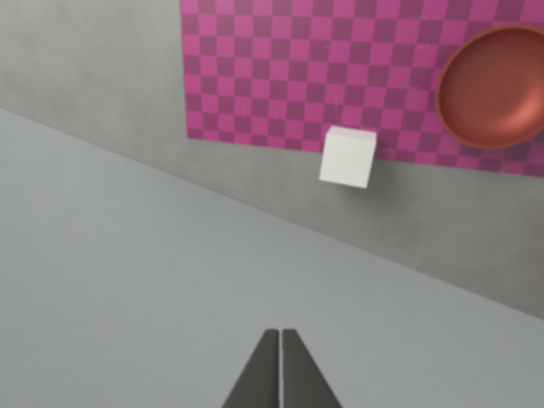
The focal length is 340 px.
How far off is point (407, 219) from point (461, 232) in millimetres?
53

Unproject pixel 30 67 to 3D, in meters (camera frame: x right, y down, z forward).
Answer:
(-0.283, -0.160, 0.405)

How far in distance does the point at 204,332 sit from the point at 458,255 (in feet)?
5.30

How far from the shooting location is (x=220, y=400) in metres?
1.91

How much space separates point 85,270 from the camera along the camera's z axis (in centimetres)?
181.7

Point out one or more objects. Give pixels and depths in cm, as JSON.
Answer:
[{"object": "bowl", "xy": [502, 86], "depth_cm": 28.0}, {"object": "block", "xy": [348, 157], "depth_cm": 29.9}]

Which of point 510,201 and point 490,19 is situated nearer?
point 490,19

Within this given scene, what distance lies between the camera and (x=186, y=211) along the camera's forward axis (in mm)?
1503

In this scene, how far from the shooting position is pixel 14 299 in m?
2.08

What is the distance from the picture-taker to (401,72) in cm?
30.0

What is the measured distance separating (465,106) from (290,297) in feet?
4.37

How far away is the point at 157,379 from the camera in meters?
2.00

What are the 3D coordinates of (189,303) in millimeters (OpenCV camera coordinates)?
(-408, 492, 1702)

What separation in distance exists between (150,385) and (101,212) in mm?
1108

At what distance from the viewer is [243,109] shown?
1.156 feet

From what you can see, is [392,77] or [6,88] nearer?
[392,77]

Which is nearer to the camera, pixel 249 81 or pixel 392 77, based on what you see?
pixel 392 77

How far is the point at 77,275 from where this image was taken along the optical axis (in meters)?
1.85
